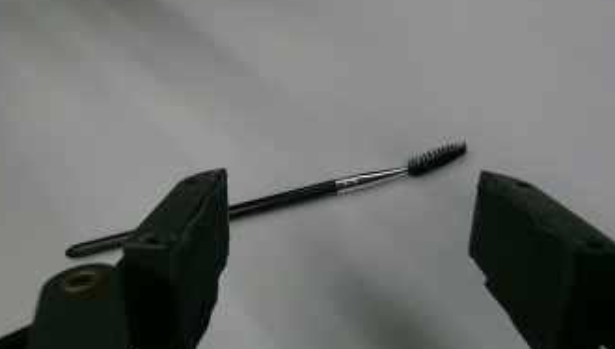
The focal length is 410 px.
Is pixel (66, 170) nearer to the camera than pixel (457, 290), or the other way round?
a. pixel (457, 290)
b. pixel (66, 170)

a

Camera-to-pixel (368, 331) range?
a. 11.6 inches
b. 5.6 inches

b

Tell me how far into the scene pixel (135, 196) sits, measured from the camera.
a. 7.1 inches
b. 15.1 inches

a

Say the depth of pixel (450, 206).
a. 12.6 inches
b. 6.2 inches
c. 1.5 inches
d. 3.1 inches

b

